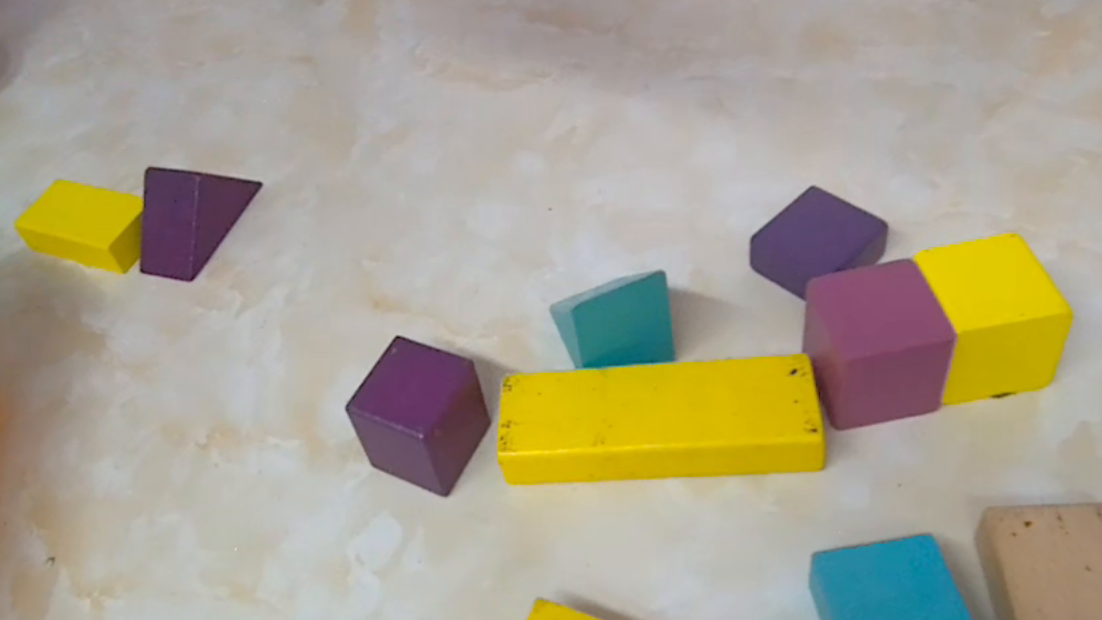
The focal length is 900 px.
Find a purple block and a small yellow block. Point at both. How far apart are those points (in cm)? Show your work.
Purple block: at (416, 409), depth ≈ 25.8 cm
Small yellow block: at (1003, 303), depth ≈ 23.8 cm
Gap in the image plane ≈ 16.0 cm
Depth gap = 25.8 − 23.8 = 2.0 cm
Distance = √(gap in the image plane² + depth gap²) = √(16.0² + 2.0²) = 16.1 cm
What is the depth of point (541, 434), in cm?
26.2
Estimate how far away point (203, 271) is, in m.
0.366
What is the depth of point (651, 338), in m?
0.273
